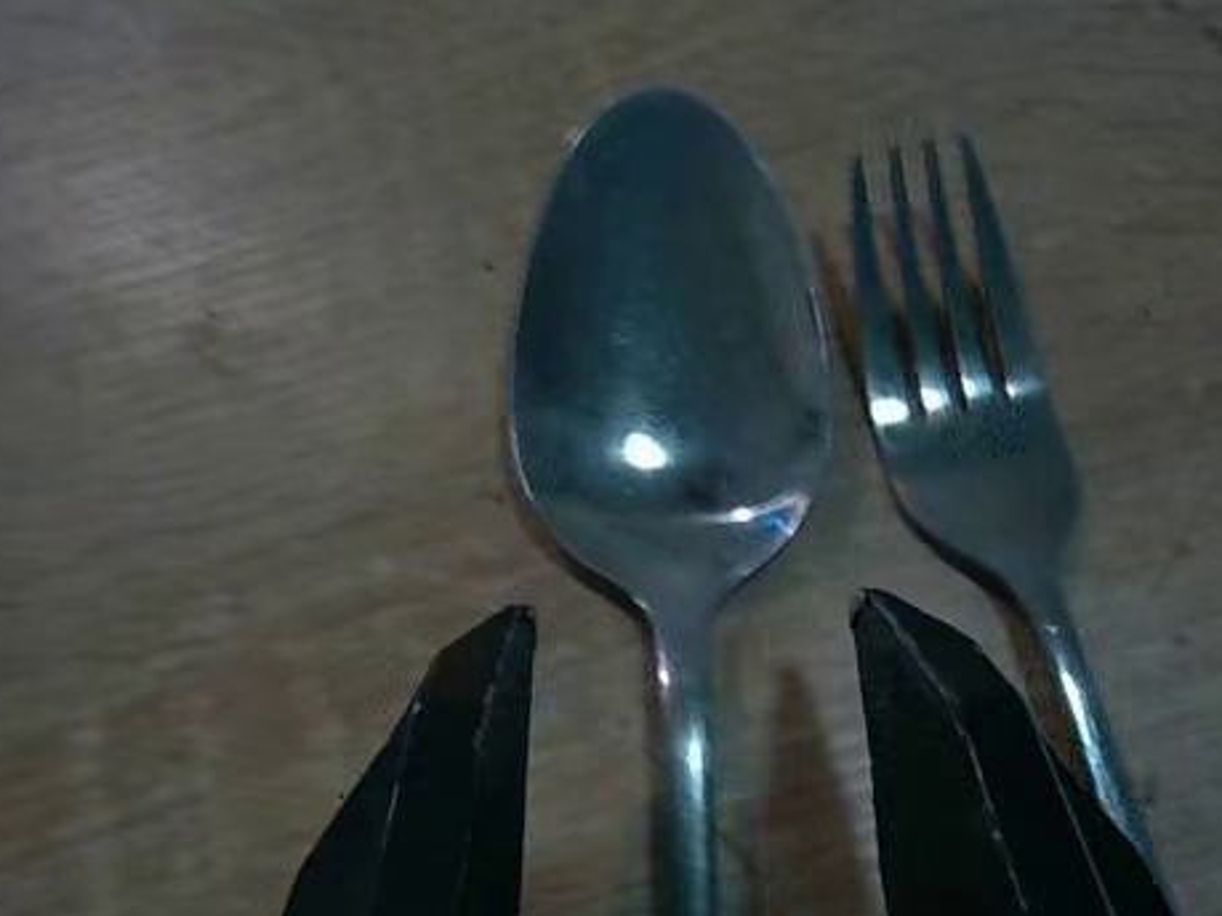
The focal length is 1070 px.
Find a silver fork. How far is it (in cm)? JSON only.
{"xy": [967, 435], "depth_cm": 13.0}
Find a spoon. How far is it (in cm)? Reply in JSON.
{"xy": [672, 355], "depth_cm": 12.5}
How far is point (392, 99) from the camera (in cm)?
15.7
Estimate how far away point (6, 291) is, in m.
0.146
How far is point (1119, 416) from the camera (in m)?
0.133
